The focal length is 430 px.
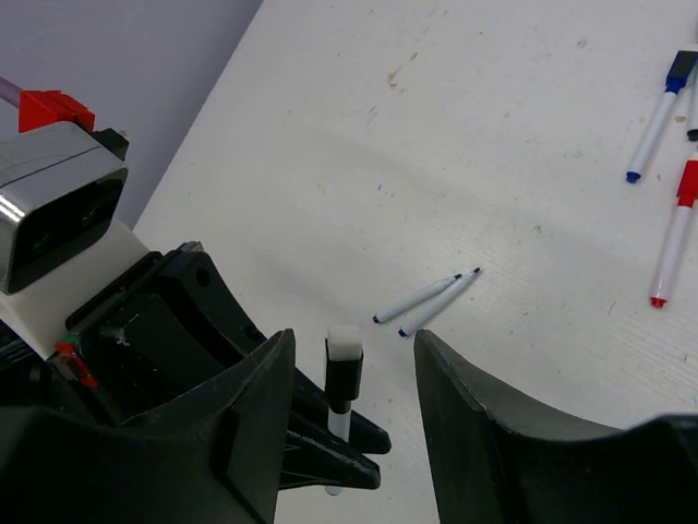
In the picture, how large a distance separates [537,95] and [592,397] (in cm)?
25.3

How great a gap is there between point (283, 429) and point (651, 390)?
26.9 cm

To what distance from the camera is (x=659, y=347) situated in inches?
11.14

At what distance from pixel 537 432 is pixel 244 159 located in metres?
0.536

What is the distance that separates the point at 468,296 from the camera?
35.7 centimetres

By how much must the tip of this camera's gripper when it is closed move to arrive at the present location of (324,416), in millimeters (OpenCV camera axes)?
(-13, 44, 30)

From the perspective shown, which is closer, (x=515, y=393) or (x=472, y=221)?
(x=515, y=393)

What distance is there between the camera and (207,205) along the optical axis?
1.833 ft

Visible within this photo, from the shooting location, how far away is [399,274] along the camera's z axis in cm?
39.4

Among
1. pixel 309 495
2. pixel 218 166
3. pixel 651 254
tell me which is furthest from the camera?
pixel 218 166

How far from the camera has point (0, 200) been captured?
0.112 metres

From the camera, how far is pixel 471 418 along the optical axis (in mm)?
77

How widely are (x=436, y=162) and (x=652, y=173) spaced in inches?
6.80

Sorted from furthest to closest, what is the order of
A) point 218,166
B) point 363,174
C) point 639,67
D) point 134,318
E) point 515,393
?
point 218,166
point 363,174
point 639,67
point 134,318
point 515,393

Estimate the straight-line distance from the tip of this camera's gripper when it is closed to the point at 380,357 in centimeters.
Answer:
24.1

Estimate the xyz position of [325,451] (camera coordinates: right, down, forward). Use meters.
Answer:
(-0.013, 0.073, 0.172)

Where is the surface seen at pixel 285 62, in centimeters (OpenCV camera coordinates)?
(-9.5, -26.8, 55.6)

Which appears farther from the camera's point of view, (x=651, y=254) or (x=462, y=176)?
(x=462, y=176)

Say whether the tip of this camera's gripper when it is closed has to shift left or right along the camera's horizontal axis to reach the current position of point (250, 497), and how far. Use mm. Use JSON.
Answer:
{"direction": "left", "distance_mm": 21}

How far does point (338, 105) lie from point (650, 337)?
1.239ft

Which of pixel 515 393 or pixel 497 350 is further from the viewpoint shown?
pixel 497 350

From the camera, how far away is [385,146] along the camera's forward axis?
0.439 metres

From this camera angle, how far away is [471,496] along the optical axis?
3.05 inches

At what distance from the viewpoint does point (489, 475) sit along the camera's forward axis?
67 mm

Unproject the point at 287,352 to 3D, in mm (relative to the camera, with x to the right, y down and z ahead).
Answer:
(-21, 25, 129)

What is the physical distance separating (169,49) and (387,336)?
511 millimetres

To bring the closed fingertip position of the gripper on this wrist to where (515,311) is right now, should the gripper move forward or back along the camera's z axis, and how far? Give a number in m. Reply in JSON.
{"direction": "forward", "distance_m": 0.185}
